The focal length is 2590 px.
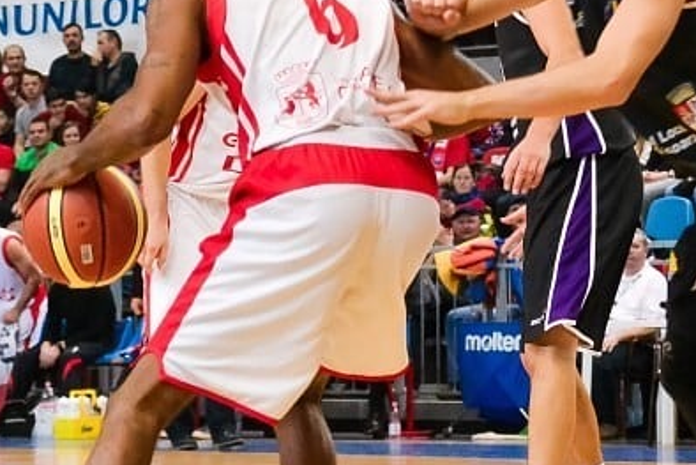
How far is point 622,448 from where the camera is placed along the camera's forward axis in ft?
52.4

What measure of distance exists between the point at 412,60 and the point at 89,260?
84 centimetres

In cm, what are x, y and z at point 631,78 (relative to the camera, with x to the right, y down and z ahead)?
(58, -31, 529)

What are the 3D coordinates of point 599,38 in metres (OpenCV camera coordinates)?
(0.54, -0.42, 5.62)

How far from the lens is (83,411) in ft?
57.8

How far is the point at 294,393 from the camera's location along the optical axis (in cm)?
513

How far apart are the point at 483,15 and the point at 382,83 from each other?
0.32 m

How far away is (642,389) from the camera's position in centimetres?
1688

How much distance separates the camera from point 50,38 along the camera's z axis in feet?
81.2

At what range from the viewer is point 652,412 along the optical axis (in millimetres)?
16826

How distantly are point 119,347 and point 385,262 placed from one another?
516 inches

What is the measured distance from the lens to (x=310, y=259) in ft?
16.9

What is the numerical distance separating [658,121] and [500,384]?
464 inches

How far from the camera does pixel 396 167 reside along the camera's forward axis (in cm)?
532

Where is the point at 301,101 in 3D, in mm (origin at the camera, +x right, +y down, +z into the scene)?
(-96, -268, 5295)

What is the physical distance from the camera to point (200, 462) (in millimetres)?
14885
